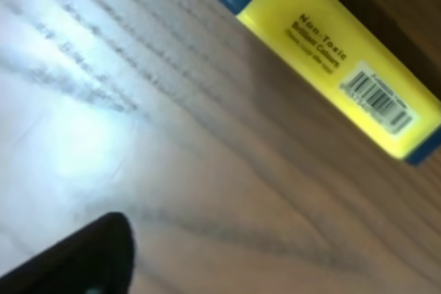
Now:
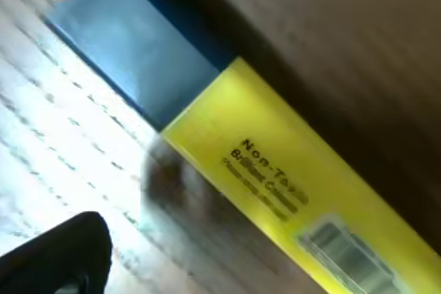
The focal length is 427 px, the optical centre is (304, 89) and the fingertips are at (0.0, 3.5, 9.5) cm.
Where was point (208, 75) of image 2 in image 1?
out of view
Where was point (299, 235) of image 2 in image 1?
[341, 83]
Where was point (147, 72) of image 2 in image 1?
out of view
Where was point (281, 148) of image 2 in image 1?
[327, 21]
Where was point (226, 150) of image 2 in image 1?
[288, 23]
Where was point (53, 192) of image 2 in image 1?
[144, 73]
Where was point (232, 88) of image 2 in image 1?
out of view
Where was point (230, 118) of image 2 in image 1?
[290, 0]
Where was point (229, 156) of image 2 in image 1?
[290, 28]
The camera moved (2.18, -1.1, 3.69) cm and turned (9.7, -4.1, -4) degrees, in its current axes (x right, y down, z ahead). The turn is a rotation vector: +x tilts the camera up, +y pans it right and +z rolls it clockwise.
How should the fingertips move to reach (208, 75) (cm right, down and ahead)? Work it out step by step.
Same point in image 1: out of view, so can't triangulate
Depth by eye ~ 9.0 cm
Right of the camera = (x - centre x) * depth / focal length = (208 - 304) * 9.0 / 427 = -2.0 cm
Down from the camera = (y - centre y) * depth / focal length = (75 - 89) * 9.0 / 427 = -0.3 cm
From the fingertips = (right, down, depth) - fingertips = (-2.0, -0.3, 9.0) - (0.0, 3.5, 9.5) = (-2.0, -3.8, -0.5) cm
Between the fingers? no
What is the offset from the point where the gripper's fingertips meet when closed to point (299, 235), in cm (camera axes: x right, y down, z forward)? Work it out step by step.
Same point in image 1: (341, 83)
Lens distortion: small
Without the rotation = (341, 83) rotated by (-9.7, 4.1, 4) degrees = (371, 160)
Parallax in y = 160 - 235 = -75 px
Pixels from centre = 160 - 89 = 71 px
Depth = (focal length * move down - pixels from centre * move ahead) / parallax = (427 * (-1.1) - 71 * 3.69) / (-75) = (-469.7 - 261.99) / (-75) = -731.69 / (-75) = 9.8 cm
Right of the camera = (x - centre x) * depth / focal length = (299 - 304) * 9.8 / 427 = -0.1 cm
Down from the camera = (y - centre y) * depth / focal length = (235 - 89) * 9.8 / 427 = 3.4 cm
From the fingertips = (right, down, depth) - fingertips = (-0.1, 3.4, 9.8) - (0.0, 3.5, 9.5) = (-0.1, -0.1, 0.3) cm
Between the fingers? yes
